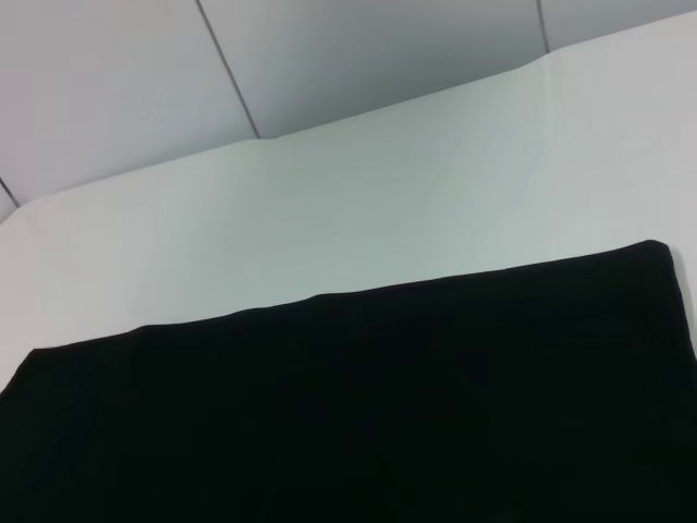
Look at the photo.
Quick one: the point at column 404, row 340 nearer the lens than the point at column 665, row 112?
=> Yes
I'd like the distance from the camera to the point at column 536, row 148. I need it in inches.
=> The distance between the camera and the point at column 536, row 148 comes out to 23.9 inches.
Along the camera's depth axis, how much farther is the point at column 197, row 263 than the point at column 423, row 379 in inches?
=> The distance from the camera to the point at column 197, row 263 exceeds that to the point at column 423, row 379 by 9.5 inches.
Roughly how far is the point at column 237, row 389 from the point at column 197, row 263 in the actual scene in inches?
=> distance from the point at column 237, row 389 to the point at column 197, row 263 is roughly 8.6 inches
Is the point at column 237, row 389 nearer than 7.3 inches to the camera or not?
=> No
